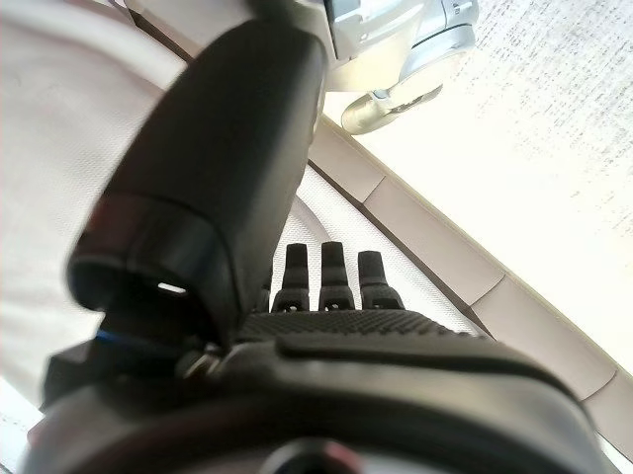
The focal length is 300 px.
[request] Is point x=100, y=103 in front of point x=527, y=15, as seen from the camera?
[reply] yes
